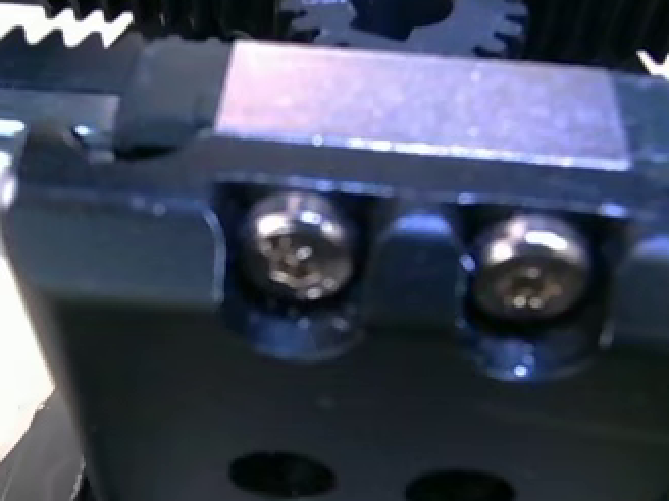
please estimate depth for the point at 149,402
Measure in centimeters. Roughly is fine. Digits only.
5
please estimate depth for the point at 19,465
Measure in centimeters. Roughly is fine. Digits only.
7
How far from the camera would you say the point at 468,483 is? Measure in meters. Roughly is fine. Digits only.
0.06
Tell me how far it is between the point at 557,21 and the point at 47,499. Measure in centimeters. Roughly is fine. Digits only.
6
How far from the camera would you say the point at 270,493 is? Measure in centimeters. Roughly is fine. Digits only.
6
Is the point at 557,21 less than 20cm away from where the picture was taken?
yes
